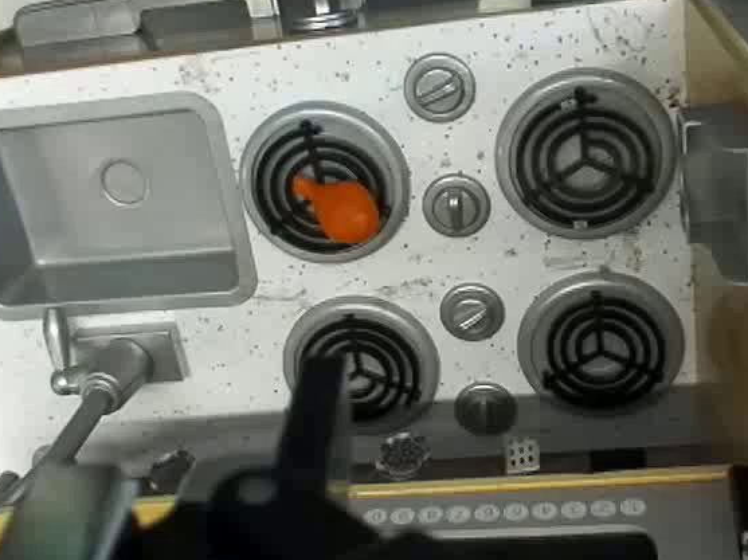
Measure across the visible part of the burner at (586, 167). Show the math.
Physical size ≈ 12.7 cm
Opposite edges: (586, 71), (586, 238)
Size in the image = 238 − 71 = 167 px
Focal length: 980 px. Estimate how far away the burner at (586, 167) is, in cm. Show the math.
Distance from the camera = focal length × physical size ÷ size in the image = 980 × 12.7 ÷ 167 = 74.5 cm
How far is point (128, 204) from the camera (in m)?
0.877
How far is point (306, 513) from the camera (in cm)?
10.9
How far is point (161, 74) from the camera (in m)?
0.744
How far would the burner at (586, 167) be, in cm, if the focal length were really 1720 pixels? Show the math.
Distance from the camera = focal length × physical size ÷ size in the image = 1720 × 12.7 ÷ 167 = 130.8 cm
